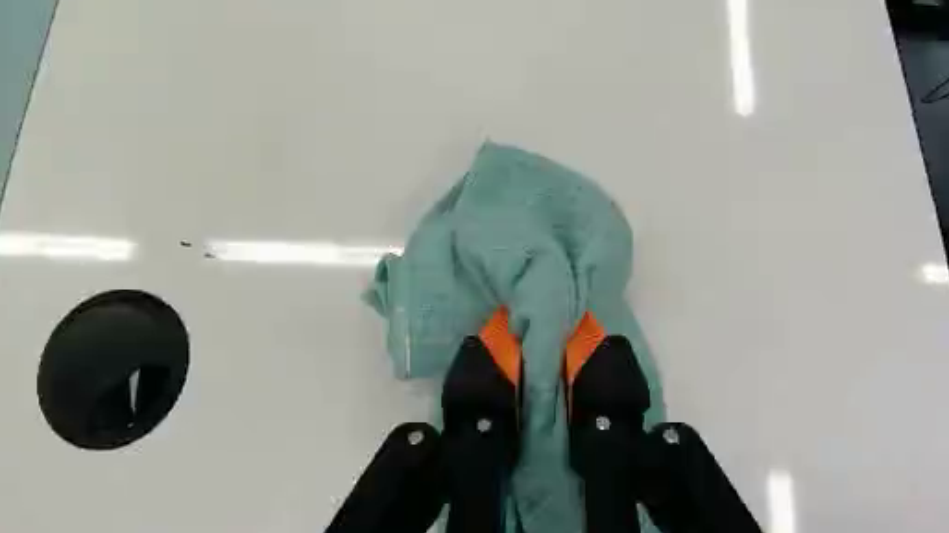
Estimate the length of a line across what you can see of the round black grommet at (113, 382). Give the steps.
Physical size ≈ 9.1 cm
Endpoints: (113, 290), (113, 449)
Size in the image = 449 - 290 = 159 px
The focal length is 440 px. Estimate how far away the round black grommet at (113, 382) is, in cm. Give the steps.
Depth = focal length * physical size / size in the image = 440 * 9.1 / 159 = 25.2 cm
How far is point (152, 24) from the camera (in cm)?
30.2
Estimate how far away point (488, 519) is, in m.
0.101
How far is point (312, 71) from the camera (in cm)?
29.5
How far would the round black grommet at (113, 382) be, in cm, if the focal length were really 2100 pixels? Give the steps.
Depth = focal length * physical size / size in the image = 2100 * 9.1 / 159 = 120.2 cm
